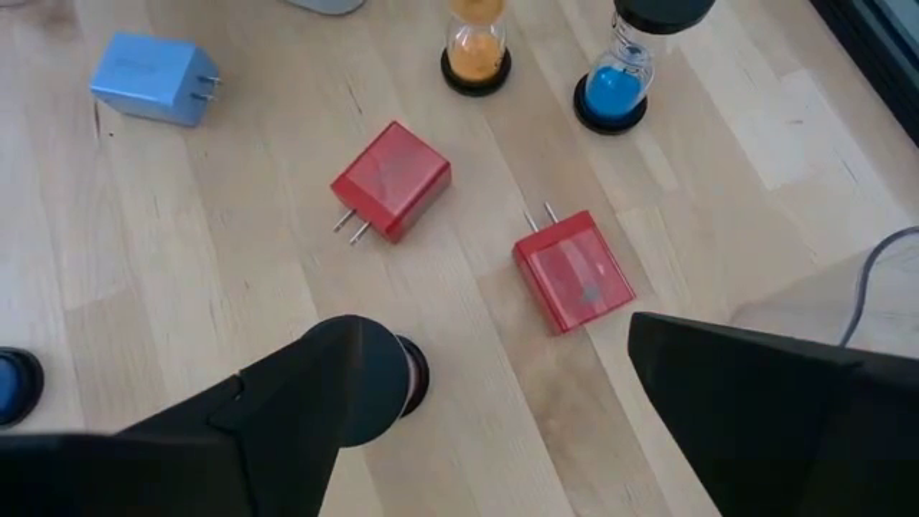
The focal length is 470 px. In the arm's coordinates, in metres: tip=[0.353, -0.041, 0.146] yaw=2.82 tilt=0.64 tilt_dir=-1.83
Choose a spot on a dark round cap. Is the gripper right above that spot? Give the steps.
Dark round cap: at (388, 376)
Spot straight below the gripper: (489, 369)
Offset right in the image ~ -0.038 m
Offset up in the image ~ -0.006 m
Image right, in the arm's axes = (cos(yaw), sin(yaw)) = (cos(2.82), sin(2.82)) = (-0.949, 0.316)
Image up, in the arm's axes = (-sin(yaw), cos(yaw)) = (-0.316, -0.949)
Move = offset right * image right + offset up * image up = -0.038 * (-0.949, 0.316) + (-0.006) * (-0.316, -0.949) = (0.038, -0.006) m
Target = tip + move = (0.353, -0.041) + (0.038, -0.006) = (0.391, -0.047) m
Length of the move = sqrt(0.038**2 + (-0.006)**2) = 0.038 m
Lined up (within 0.02 m)? 0.038 >= 0.02, so no
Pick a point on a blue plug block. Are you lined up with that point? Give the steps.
Blue plug block: at (144, 72)
Spot straight below the gripper: (489, 369)
Offset right in the image ~ -0.210 m
Offset up in the image ~ 0.177 m
Image right, in the arm's axes = (cos(yaw), sin(yaw)) = (cos(2.82), sin(2.82)) = (-0.949, 0.316)
Image up, in the arm's axes = (-sin(yaw), cos(yaw)) = (-0.316, -0.949)
Move = offset right * image right + offset up * image up = -0.210 * (-0.949, 0.316) + 0.177 * (-0.316, -0.949) = (0.143, -0.234) m
Target = tip + move = (0.353, -0.041) + (0.143, -0.234) = (0.496, -0.275) m
Length of the move = sqrt(0.143**2 + (-0.234)**2) = 0.274 m
Lined up (within 0.02 m)? 0.274 >= 0.02, so no
